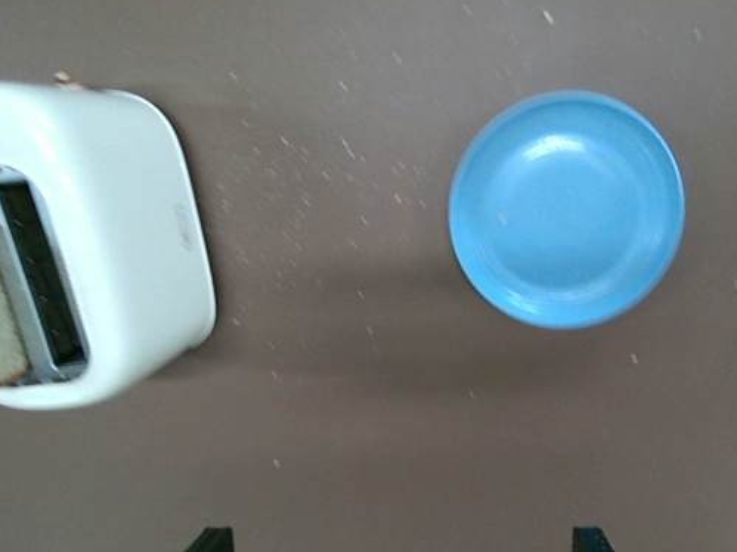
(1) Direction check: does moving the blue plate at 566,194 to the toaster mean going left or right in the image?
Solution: left
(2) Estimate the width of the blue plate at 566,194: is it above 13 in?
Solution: no
